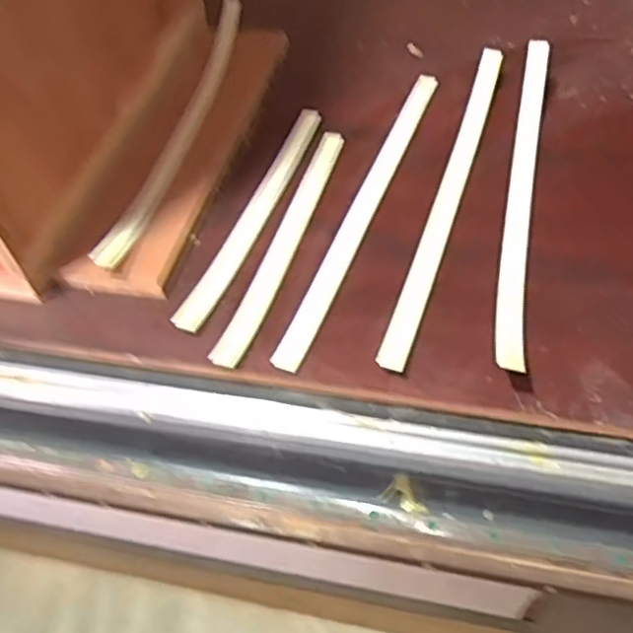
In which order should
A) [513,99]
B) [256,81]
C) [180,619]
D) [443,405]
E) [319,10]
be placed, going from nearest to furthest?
[443,405]
[513,99]
[256,81]
[319,10]
[180,619]

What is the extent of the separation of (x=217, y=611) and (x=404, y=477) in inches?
27.28

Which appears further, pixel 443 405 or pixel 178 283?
pixel 178 283

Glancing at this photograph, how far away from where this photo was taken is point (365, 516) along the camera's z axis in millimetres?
662

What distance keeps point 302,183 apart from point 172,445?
0.359 metres

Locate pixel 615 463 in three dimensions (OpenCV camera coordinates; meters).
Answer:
(0.279, 0.137, 0.604)

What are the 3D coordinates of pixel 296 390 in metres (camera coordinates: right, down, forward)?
(-0.020, 0.074, 0.644)

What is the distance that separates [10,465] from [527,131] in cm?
74.4

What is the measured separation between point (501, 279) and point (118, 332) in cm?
41.3

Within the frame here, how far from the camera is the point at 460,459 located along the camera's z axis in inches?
24.58

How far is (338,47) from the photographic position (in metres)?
1.003

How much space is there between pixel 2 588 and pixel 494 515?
103.6 centimetres

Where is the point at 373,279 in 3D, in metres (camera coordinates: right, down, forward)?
(0.061, -0.040, 0.702)

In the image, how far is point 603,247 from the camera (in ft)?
2.317

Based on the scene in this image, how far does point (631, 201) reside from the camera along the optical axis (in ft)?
2.443

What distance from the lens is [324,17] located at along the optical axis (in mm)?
1039

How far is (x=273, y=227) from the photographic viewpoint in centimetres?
77.7

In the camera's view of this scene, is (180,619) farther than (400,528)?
Yes

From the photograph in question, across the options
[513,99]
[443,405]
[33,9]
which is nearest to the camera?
[443,405]

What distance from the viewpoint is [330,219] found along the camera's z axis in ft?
2.519

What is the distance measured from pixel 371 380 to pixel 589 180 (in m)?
0.380

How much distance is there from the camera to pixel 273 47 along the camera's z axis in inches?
39.79

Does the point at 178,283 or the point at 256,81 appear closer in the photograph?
the point at 178,283
